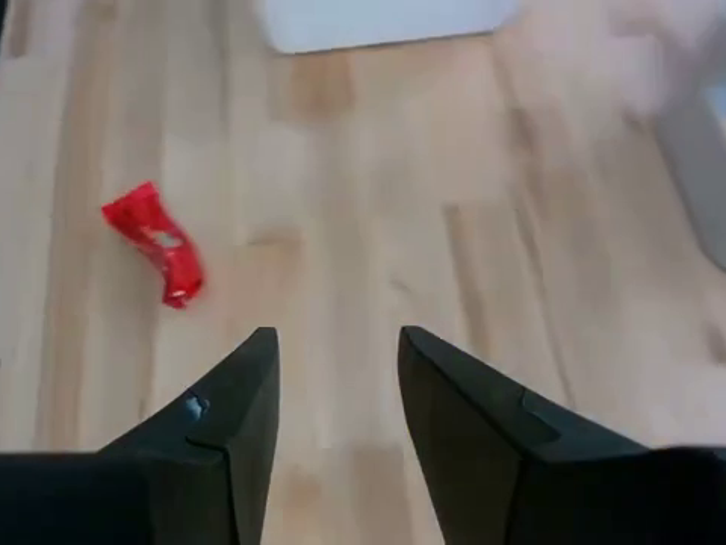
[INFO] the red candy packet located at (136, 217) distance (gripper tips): 22.7 centimeters
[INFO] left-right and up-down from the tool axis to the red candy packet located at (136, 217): left by 11.3 centimeters; down by 2.0 centimeters
